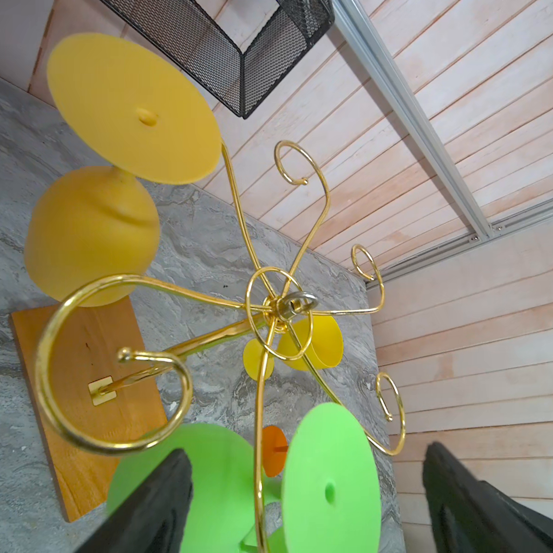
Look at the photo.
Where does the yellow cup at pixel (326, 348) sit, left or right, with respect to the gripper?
right
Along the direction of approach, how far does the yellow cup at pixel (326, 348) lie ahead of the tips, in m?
0.348 meters
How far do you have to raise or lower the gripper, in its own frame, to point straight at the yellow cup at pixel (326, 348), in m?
0.233 meters down
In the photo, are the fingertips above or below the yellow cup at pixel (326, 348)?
below
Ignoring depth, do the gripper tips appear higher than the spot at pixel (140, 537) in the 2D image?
yes
